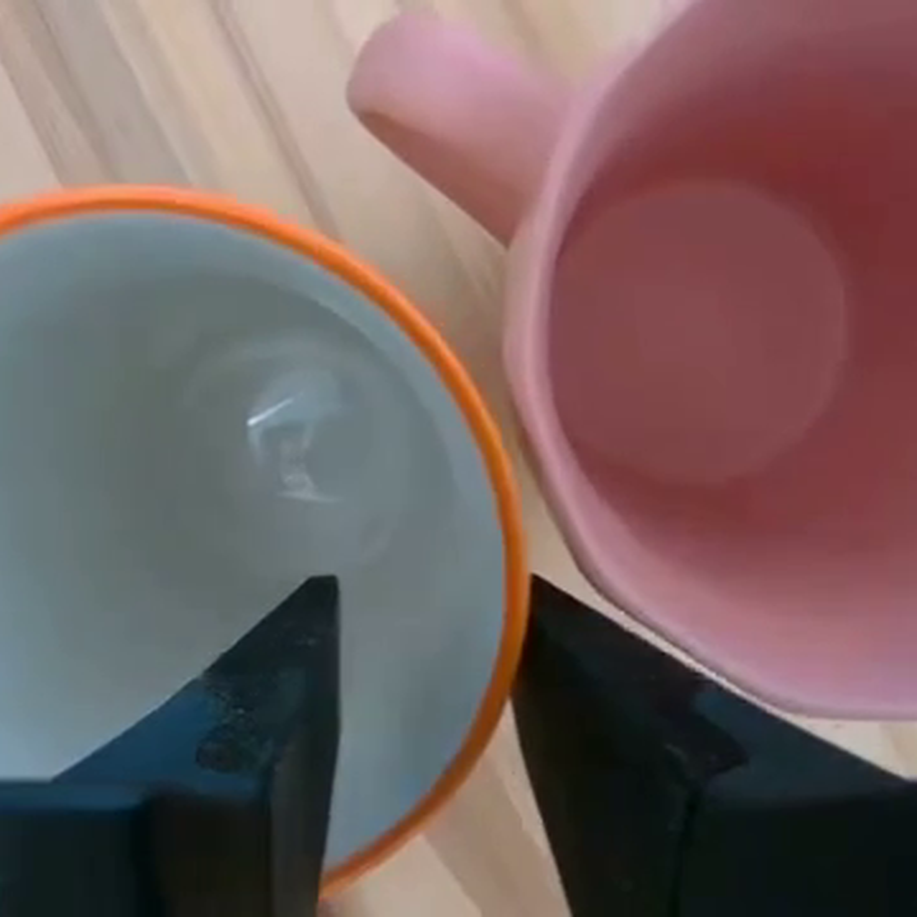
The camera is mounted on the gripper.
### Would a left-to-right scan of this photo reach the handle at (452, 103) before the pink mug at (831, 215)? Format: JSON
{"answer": "yes"}

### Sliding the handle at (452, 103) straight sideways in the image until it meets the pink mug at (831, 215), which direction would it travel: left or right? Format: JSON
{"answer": "right"}

